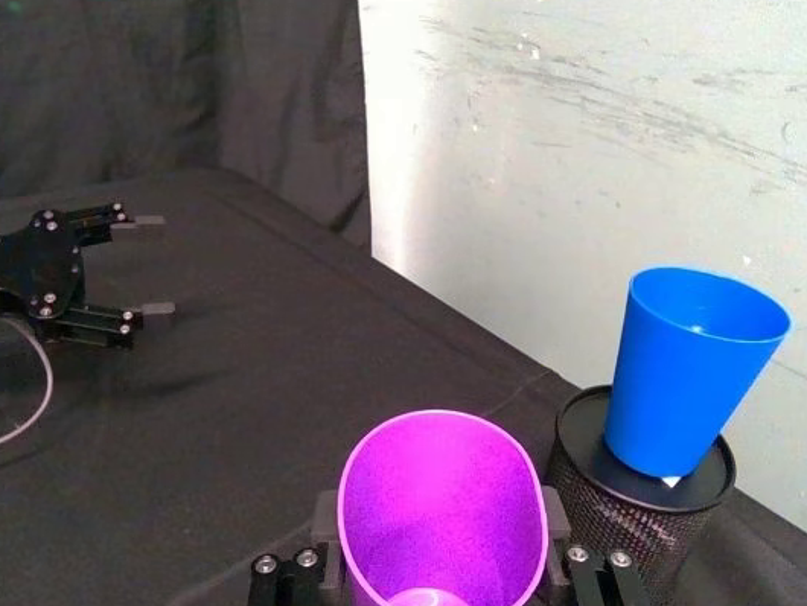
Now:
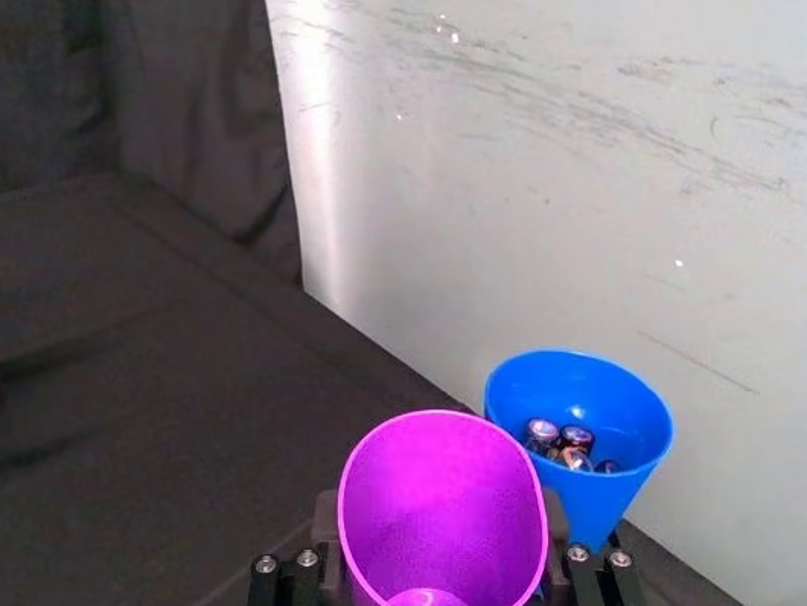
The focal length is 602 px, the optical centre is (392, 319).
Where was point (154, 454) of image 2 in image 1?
[278, 392]
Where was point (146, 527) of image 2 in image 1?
[279, 447]
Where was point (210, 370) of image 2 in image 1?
[320, 330]
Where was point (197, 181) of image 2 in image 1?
[284, 182]
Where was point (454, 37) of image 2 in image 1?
[534, 53]
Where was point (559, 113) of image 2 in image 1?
[634, 121]
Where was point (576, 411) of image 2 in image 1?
[689, 326]
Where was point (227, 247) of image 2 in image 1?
[323, 233]
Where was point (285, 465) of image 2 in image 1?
[395, 407]
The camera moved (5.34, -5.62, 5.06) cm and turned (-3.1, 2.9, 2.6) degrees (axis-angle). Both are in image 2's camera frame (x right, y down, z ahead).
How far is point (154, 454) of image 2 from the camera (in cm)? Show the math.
Same point in image 1: (278, 392)
Lens distortion: small
With the camera's turn undone = (278, 392) rotated by (3.1, -2.9, -2.6) degrees = (250, 366)
Disparity in x = 250 − 154 = 96 px
Pixels from centre = 250 − 392 = -142 px
Depth = (focal length × move right − pixels from centre × move ahead) / disparity = (602 × 5.34 − (-142) × 5.06) / 96 = (3214.68 − (-718.52)) / 96 = 3933.2 / 96 = 41.0 cm
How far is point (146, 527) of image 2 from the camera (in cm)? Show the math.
Same point in image 1: (279, 447)
Lens distortion: small
With the camera's turn undone = (279, 447) rotated by (3.1, -2.9, -2.6) degrees = (254, 420)
Disparity in x = 254 − 146 = 108 px
Pixels from centre = 254 − 392 = -138 px
Depth = (focal length × move right − pixels from centre × move ahead) / disparity = (602 × 5.34 − (-138) × 5.06) / 108 = (3214.68 − (-698.28)) / 108 = 3912.96 / 108 = 36.2 cm
